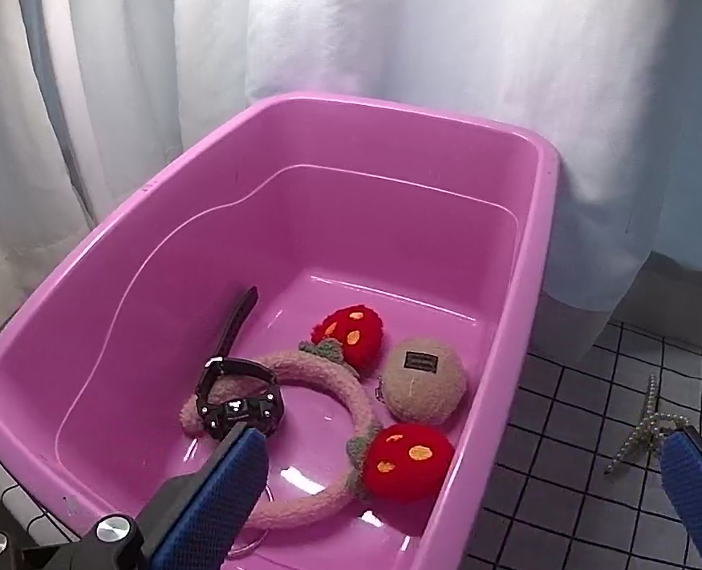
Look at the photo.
So how far away from us is the spot at pixel x=415, y=53 in this picture?
=> around 407 mm
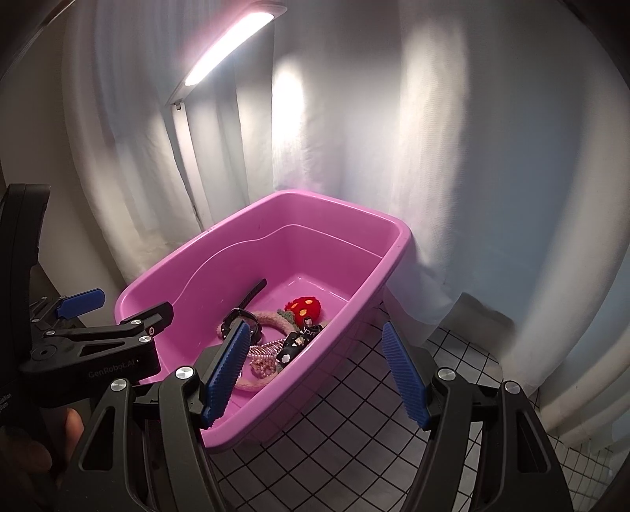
So how far away from us is the spot at pixel x=273, y=117 in this picture?
=> around 352 mm
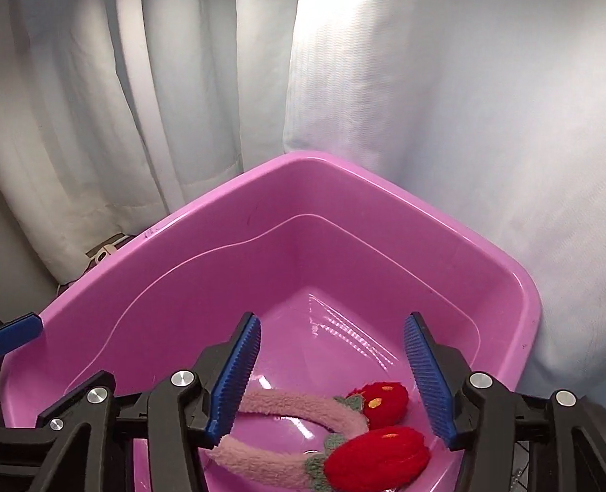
So how far away from us is the spot at pixel x=449, y=240 in this picture?
=> around 214 mm
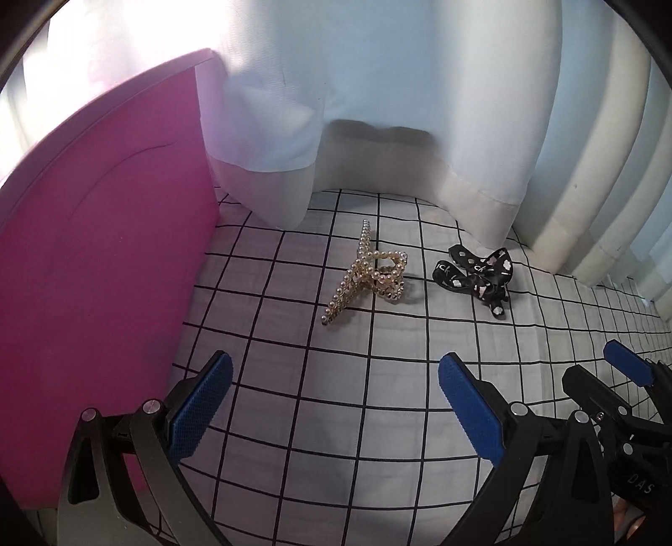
So how far away from us is the spot at pixel x=493, y=453 in this picture?
=> around 53 mm
